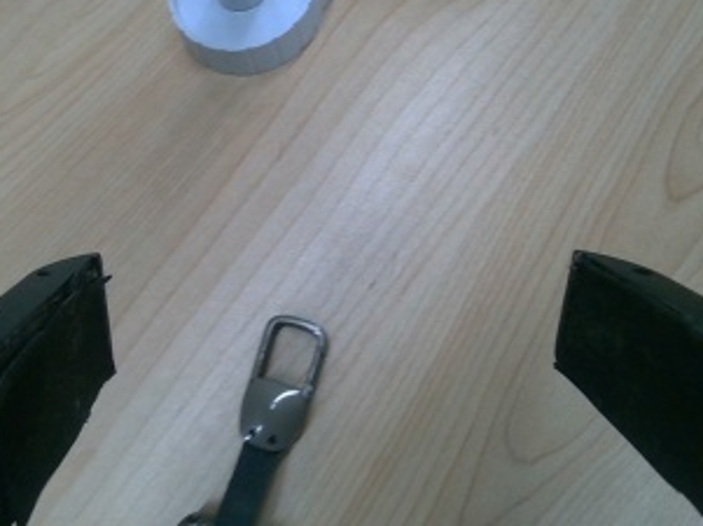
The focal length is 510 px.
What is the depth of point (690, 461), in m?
0.07
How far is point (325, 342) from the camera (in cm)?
16.8
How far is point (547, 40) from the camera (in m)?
0.18
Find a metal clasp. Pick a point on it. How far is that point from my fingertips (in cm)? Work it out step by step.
Where the fingertips would meet: at (321, 279), depth ~ 11.4 cm
Metal clasp: at (276, 400), depth ~ 16.1 cm
Ahead = object depth - fingertip depth = 16.1 - 11.4 = 4.7 cm
Right of the fingertips ~ -1.0 cm
Down from the fingertips ~ 4.2 cm
Distance = sqrt(ahead**2 + right**2 + down**2) = sqrt(4.7**2 + (-1.0)**2 + 4.2**2) = 6.4 cm
